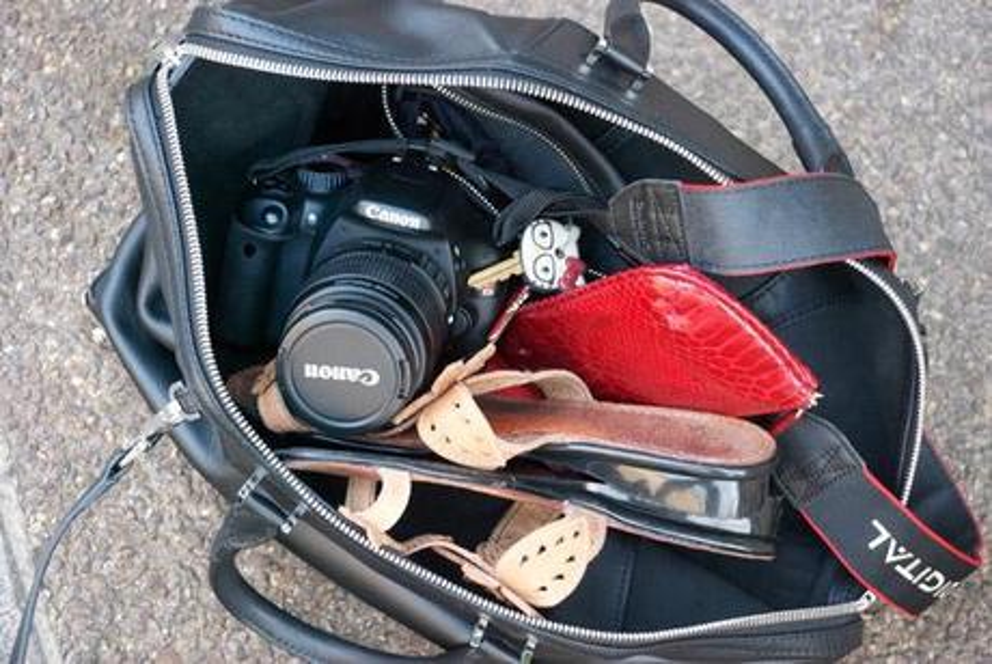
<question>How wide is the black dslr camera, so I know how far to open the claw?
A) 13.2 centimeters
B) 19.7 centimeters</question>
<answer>A)</answer>
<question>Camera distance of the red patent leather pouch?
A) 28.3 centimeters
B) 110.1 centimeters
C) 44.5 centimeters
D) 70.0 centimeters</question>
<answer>B)</answer>
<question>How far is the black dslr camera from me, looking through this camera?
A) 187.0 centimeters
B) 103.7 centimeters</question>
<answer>B)</answer>
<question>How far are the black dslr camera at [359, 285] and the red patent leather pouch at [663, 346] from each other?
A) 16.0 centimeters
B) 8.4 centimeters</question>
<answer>A)</answer>
